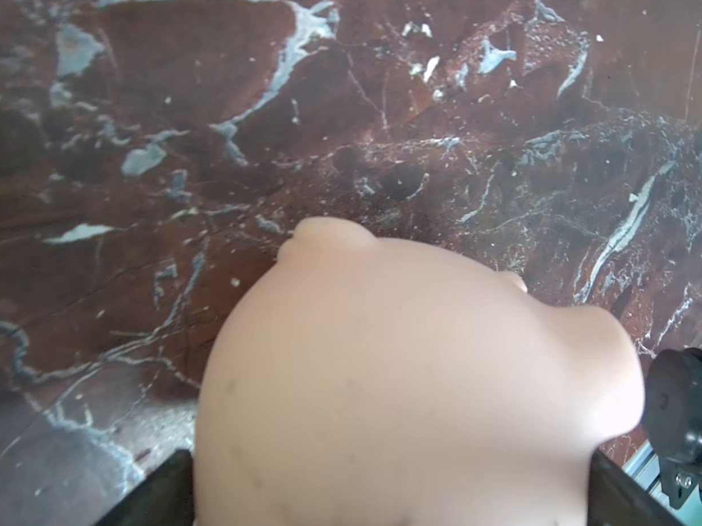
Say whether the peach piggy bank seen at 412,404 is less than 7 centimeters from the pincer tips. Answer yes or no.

Yes.

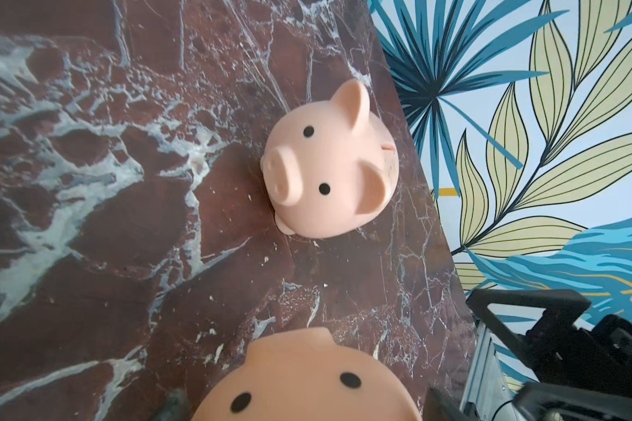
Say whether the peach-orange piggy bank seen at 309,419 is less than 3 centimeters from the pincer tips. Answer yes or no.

Yes.

